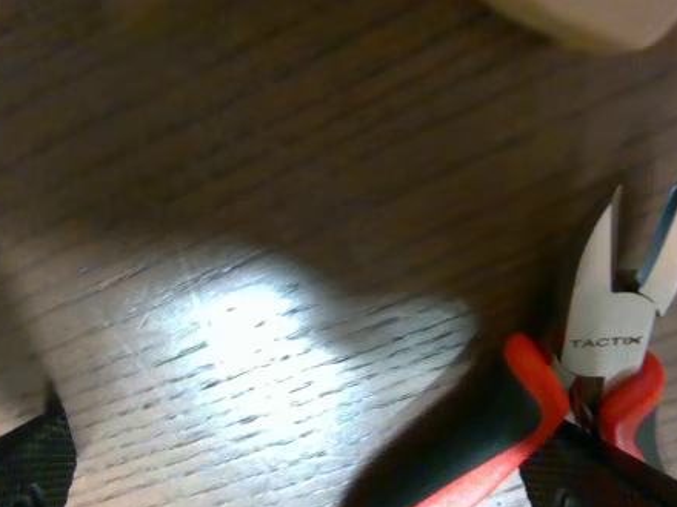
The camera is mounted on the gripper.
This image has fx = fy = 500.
Query: How far is it from the fingertips to the pliers (cm)? Answer in a sentence.
Result: The Euclidean distance from the gripper fingertips to the pliers is 5.3 cm.
Query: How far is the beige tool handle from the end of the gripper fingers (cm)? Answer in a sentence.
Result: Distance from the claw tips to the beige tool handle is estimated at 8.1 cm.
